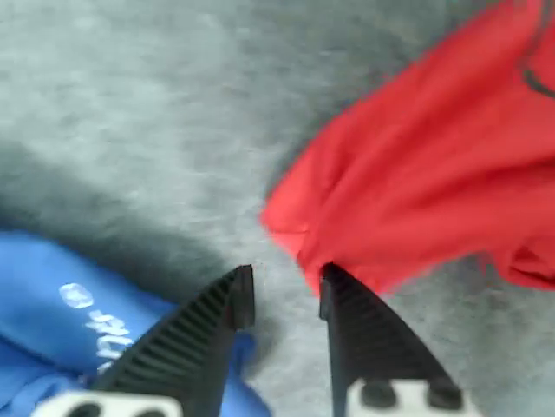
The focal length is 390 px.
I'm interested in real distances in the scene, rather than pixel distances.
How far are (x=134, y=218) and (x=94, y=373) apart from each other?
7.3 cm

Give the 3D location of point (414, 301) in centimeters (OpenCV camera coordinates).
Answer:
(7.2, 4.7, 20.4)

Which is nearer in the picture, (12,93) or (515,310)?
(12,93)

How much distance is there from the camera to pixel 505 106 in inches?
6.26

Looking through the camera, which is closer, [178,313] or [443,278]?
[178,313]

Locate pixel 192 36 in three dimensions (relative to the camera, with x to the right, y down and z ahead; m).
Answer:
(-0.033, -0.069, 0.156)

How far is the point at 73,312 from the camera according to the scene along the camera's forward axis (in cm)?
16.6

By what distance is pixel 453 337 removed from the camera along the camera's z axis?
0.212 m

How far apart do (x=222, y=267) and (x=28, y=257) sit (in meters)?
0.082

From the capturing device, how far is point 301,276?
198 millimetres

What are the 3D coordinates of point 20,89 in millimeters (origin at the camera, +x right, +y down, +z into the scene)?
(-107, -50, 164)

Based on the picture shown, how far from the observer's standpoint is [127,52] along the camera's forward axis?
0.158 meters

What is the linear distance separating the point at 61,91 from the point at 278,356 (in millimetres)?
167

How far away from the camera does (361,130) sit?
0.161 metres

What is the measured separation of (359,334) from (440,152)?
9.7 cm

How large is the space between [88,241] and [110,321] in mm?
44

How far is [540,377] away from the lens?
0.222m

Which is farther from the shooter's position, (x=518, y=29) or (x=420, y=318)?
(x=420, y=318)

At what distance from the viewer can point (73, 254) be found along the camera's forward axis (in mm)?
158

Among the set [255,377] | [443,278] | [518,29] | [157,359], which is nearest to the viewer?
[157,359]

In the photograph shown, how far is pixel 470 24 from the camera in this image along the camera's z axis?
0.511ft

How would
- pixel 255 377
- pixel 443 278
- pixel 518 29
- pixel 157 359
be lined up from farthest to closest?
pixel 255 377
pixel 443 278
pixel 518 29
pixel 157 359

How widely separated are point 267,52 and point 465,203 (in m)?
0.104
